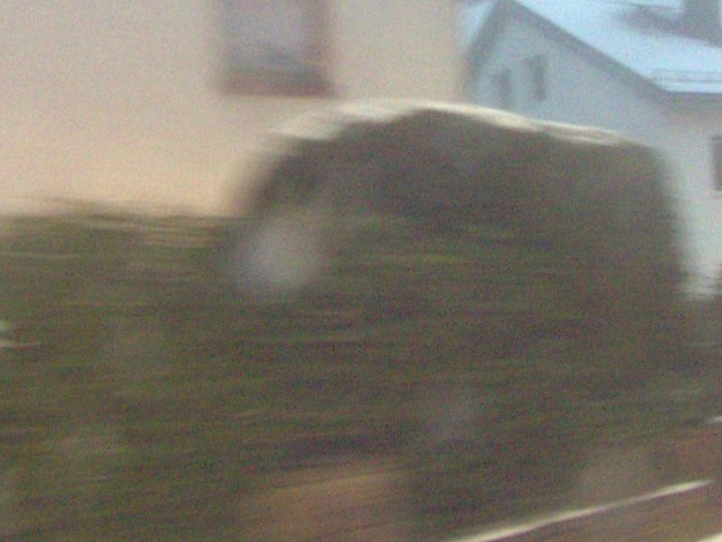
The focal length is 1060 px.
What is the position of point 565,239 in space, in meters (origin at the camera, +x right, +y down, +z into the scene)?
(1.11, -0.16, 5.85)

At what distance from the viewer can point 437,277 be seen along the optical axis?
203 inches

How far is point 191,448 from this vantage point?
421cm

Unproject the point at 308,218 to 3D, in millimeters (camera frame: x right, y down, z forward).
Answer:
(-250, -234, 5013)

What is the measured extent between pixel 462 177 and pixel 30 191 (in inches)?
209

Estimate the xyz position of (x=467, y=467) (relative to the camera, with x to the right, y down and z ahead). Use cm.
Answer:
(60, 108, 608)

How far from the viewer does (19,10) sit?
6.12ft

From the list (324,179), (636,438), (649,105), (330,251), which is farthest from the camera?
(649,105)

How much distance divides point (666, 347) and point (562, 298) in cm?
126

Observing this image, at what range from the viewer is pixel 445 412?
5185mm

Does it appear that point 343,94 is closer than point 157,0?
No

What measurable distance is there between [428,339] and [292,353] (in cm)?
74

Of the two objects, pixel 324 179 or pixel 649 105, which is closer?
pixel 324 179

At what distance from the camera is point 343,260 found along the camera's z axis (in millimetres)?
4849

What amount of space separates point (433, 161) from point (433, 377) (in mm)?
1114

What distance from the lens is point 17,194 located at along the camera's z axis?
949cm

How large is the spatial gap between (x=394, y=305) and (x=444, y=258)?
13.9 inches

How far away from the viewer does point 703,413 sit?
6.85m

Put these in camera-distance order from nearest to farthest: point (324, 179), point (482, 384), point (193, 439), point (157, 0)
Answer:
point (157, 0), point (193, 439), point (482, 384), point (324, 179)

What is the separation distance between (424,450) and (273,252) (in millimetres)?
1368

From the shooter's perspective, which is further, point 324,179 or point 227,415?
point 324,179

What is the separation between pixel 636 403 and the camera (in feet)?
20.9

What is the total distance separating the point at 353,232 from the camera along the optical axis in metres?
5.06
